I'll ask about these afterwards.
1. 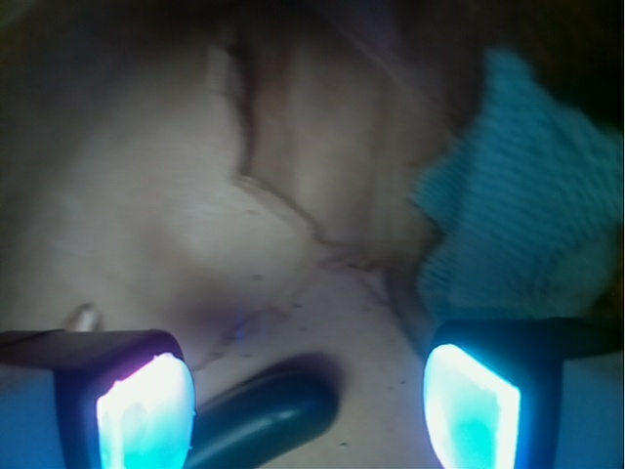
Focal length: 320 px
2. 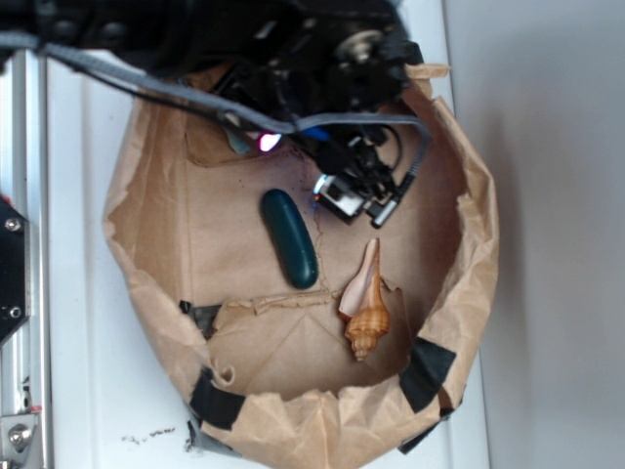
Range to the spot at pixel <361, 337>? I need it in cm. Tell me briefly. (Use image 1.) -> I'd estimate 9.9 cm.
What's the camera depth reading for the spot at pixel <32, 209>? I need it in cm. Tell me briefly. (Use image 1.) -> It's roughly 9.6 cm from the lens.
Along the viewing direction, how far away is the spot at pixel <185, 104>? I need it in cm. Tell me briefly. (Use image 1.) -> 9.4 cm from the camera.
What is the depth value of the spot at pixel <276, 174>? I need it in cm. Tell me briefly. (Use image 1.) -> 9.3 cm, roughly.
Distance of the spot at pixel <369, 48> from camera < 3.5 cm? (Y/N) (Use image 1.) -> N.
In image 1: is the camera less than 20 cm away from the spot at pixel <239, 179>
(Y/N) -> Y.
